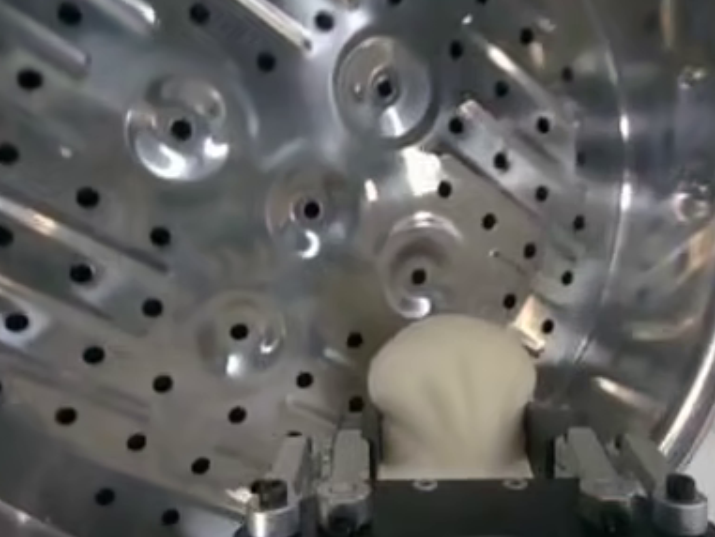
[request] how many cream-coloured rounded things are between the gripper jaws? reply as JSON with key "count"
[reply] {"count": 1}
[request] Give the depth of the spot at 648,228 relative to the camera. (in millimetres) Return JSON.
[reply] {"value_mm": 248}
[request] Taking depth into account, what's the distance between the spot at 229,8 and the bun at 451,402 (millimetres)? Return JSON.
[reply] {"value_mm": 152}
[request] Can you tell if the bun at 451,402 is more than 100 millimetres away from the camera? Return JSON.
[reply] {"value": true}
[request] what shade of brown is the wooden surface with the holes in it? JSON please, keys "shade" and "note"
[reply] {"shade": null, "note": "the surface with holes isn't brown wood, it's shiny silver metal"}
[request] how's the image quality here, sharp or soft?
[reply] a bit soft and blurry
